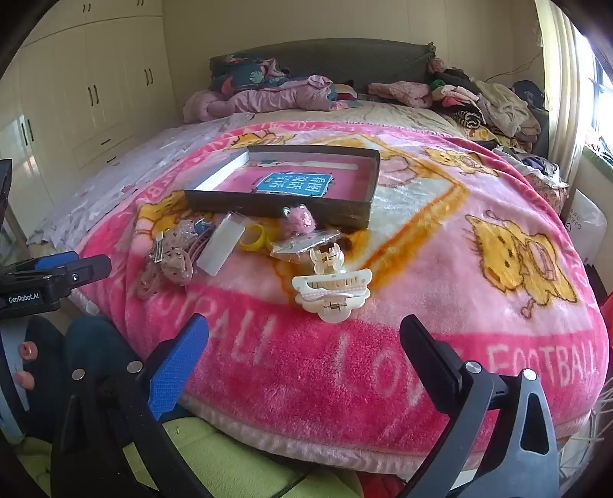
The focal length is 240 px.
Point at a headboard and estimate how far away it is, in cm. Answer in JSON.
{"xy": [364, 61], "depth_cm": 147.8}
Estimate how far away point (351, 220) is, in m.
0.295
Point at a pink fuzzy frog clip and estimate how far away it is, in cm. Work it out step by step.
Location: (299, 222)
Opposite edges: (283, 223), (313, 217)
Span in pixels = sqrt((313 - 283)**2 + (223 - 217)**2) = 31 px
Real span ~ 3.4 cm
Depth = focal length * real span / span in pixels = 240 * 3.4 / 31 = 26.3 cm
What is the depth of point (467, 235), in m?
0.263
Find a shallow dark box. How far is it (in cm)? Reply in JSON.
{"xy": [328, 211], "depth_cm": 29.6}
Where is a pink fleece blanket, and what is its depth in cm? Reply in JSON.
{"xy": [463, 248], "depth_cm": 25.0}
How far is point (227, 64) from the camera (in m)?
1.371
